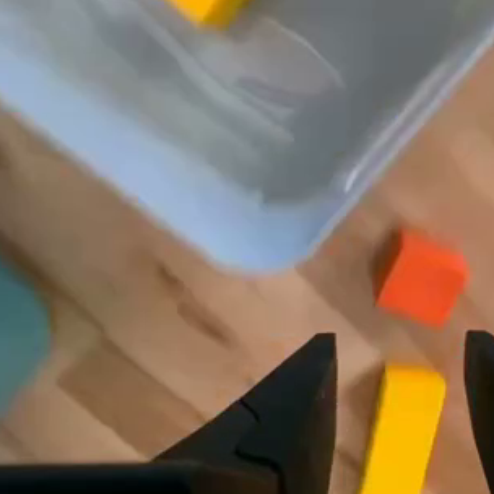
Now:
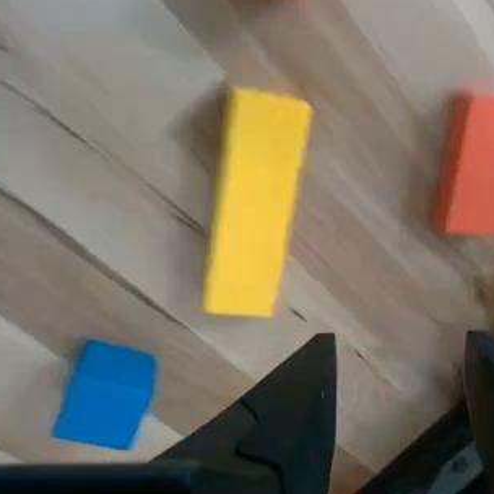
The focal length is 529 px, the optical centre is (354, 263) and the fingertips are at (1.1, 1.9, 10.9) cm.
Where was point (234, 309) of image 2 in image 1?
out of view
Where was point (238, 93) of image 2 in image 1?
[390, 366]
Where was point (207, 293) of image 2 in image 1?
out of view
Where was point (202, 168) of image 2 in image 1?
[360, 419]
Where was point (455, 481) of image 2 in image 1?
out of view
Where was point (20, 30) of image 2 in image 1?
[242, 334]
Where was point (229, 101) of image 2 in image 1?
[385, 372]
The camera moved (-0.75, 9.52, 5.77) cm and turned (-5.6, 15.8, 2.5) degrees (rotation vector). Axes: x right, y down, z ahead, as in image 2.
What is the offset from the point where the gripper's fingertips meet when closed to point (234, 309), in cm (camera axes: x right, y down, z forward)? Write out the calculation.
In image 1: out of view, so can't triangulate
Depth ≈ 21.8 cm
Right of the camera = (x - centre x) × depth / focal length = (234 - 354) × 21.8 / 529 = -4.9 cm
Down from the camera = (y - centre y) × depth / focal length = (309 - 263) × 21.8 / 529 = 1.9 cm
Offset = (right, down, depth) - fingertips = (-4.9, 1.9, 21.8) - (1.1, 1.9, 10.9) = (-6.0, 0.0, 10.9) cm
Would closing now pinch that exact spot? no
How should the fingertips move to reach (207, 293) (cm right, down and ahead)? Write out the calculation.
In image 1: out of view, so can't triangulate
Depth ≈ 21.3 cm
Right of the camera = (x - centre x) × depth / focal length = (207 - 354) × 21.3 / 529 = -5.9 cm
Down from the camera = (y - centre y) × depth / focal length = (293 - 263) × 21.3 / 529 = 1.2 cm
Offset = (right, down, depth) - fingertips = (-5.9, 1.2, 21.3) - (1.1, 1.9, 10.9) = (-7.0, -0.7, 10.4) cm
Would closing now pinch that exact spot? no
